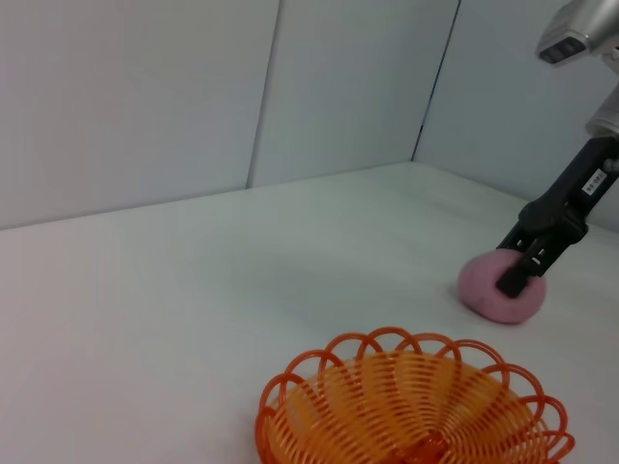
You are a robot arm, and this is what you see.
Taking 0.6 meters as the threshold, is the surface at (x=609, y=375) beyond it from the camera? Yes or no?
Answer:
no
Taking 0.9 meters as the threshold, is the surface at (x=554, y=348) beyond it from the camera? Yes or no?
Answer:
no
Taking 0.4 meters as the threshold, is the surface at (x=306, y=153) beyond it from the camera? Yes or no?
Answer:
yes
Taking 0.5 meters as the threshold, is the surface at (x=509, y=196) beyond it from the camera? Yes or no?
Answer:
yes
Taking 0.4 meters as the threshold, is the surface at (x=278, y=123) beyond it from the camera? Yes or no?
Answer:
yes
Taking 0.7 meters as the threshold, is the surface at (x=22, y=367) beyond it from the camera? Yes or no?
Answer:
no
